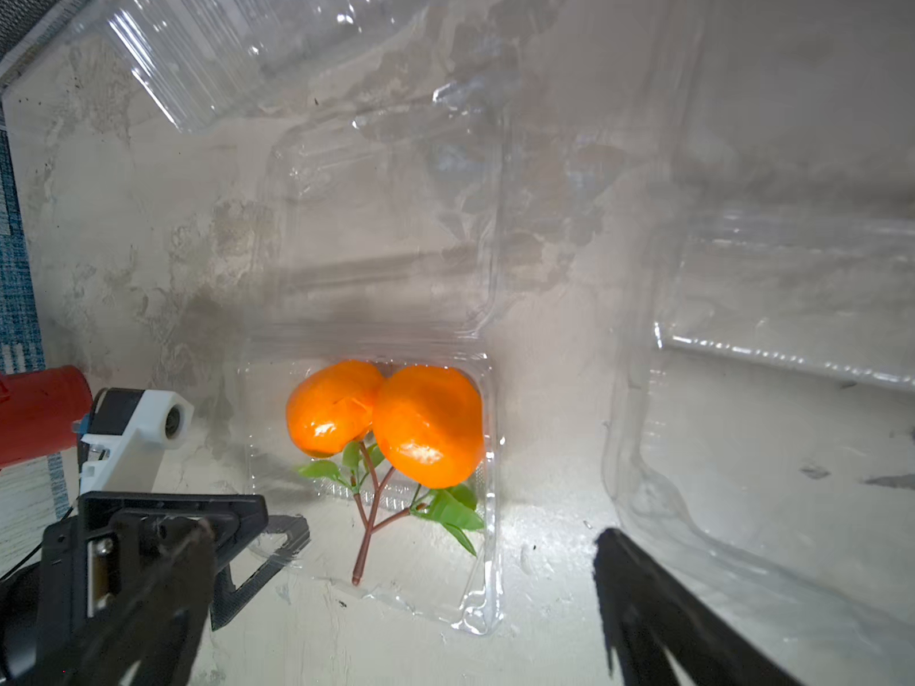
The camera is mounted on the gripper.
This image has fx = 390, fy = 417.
<question>Is this statement true or false: the container near x=378, y=254 is larger than the fruit near x=428, y=414 in real life?</question>
<answer>true</answer>
<question>If a gripper carried one of them right in front of its camera, which would leave more of the scene visible, the container near x=378, y=254 or the fruit near x=428, y=414?</question>
<answer>the fruit</answer>
